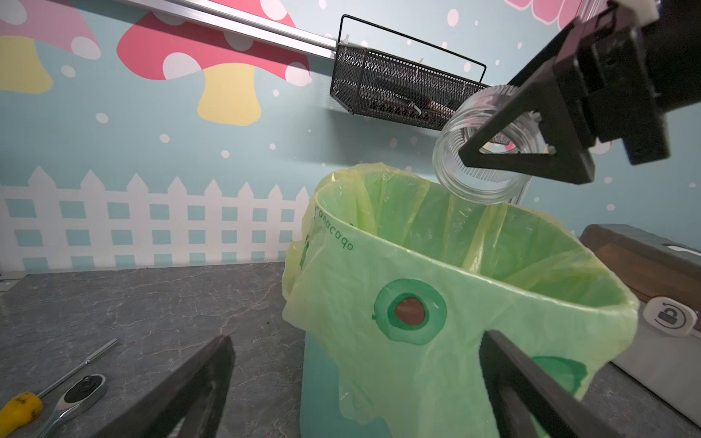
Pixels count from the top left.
camera depth of point (154, 177) (centimetres): 44.3
camera depth of the crinkly green bag located at (417, 265) (centimetres): 13.1
measured depth of point (157, 414) (centimetres): 6.1
farther target (point (98, 262), point (486, 380)): point (98, 262)
point (229, 96) camera range (centimetres): 44.6
distance camera to point (634, 233) (centimetres): 50.2
estimated depth of point (449, 176) (centimetres): 21.9
